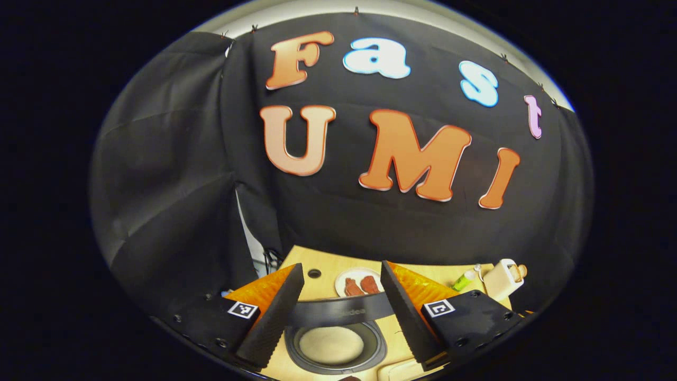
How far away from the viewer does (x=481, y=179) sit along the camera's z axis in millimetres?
462

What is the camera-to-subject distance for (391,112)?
49.9 centimetres

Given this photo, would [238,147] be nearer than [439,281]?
No

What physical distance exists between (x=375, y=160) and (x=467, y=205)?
0.41 metres

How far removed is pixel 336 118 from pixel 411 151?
30.4cm

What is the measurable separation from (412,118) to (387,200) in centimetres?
36.1

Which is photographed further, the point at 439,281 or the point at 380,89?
the point at 439,281

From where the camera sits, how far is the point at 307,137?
64.8 cm

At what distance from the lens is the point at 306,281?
0.57 meters

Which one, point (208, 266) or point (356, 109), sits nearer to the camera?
point (356, 109)

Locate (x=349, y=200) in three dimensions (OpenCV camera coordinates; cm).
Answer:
(4.3, 4.0, 70.1)

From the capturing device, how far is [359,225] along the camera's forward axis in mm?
730

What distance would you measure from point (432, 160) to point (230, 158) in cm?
96.3

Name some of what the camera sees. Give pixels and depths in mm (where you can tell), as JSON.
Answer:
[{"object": "rice cooker", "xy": [334, 346]}, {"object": "white toaster", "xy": [501, 278]}, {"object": "wooden table", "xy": [322, 264], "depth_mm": 673}, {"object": "green bottle", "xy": [464, 279], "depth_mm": 435}]

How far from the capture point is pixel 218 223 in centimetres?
72.2

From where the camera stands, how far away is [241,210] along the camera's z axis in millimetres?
934

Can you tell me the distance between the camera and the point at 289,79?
21.43 inches

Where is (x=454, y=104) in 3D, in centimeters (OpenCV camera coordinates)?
(39.5, -34.3, 40.5)
